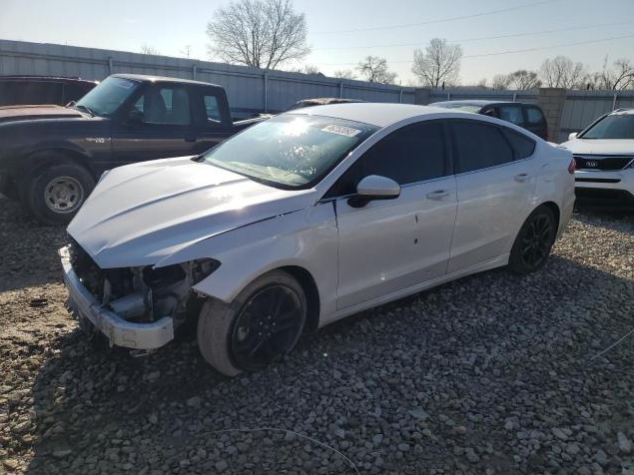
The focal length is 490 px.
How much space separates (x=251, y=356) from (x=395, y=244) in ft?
4.30

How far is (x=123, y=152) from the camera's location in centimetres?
643

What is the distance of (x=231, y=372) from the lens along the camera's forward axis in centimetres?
300

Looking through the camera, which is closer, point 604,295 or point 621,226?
point 604,295

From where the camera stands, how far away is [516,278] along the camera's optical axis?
4.99 m

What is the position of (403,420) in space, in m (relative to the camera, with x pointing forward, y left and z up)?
(2.80, -0.50, -1.05)

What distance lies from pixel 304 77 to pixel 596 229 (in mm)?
13537

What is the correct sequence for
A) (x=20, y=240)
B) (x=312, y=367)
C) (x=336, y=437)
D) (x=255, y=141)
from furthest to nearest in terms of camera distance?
(x=20, y=240)
(x=255, y=141)
(x=312, y=367)
(x=336, y=437)

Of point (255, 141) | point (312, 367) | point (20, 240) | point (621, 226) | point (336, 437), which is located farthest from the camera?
point (621, 226)

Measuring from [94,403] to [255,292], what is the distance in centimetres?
112

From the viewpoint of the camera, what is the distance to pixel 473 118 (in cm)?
440

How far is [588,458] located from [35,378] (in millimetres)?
3209

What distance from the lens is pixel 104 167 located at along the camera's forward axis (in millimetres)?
6306

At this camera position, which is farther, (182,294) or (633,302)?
(633,302)

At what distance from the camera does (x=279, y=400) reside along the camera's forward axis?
292cm

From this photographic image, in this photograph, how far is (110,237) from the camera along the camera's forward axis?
113 inches

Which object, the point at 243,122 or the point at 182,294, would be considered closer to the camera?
the point at 182,294

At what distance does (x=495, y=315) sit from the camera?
419cm

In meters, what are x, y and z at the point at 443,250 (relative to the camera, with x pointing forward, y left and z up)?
(3.98, -1.03, -0.11)

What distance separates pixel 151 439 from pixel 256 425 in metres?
0.55

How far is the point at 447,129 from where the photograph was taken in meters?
4.11

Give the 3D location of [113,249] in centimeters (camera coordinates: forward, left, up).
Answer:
(275, 114, -7)

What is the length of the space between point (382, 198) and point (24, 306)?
2.96m
